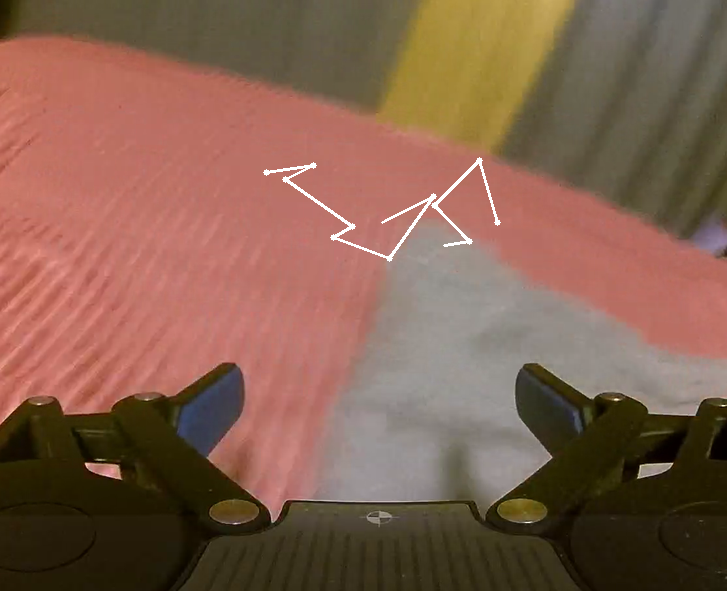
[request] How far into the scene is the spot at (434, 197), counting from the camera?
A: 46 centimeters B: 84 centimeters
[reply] A
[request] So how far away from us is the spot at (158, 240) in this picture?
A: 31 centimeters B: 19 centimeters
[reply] A
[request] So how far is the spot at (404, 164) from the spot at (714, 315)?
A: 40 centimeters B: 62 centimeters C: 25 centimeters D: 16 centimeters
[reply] A
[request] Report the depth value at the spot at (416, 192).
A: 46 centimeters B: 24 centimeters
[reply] A
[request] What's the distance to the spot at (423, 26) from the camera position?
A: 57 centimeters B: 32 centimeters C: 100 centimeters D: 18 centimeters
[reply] C
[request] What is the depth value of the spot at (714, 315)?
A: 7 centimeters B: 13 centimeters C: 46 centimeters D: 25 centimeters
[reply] C
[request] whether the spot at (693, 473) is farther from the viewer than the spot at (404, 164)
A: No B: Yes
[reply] A
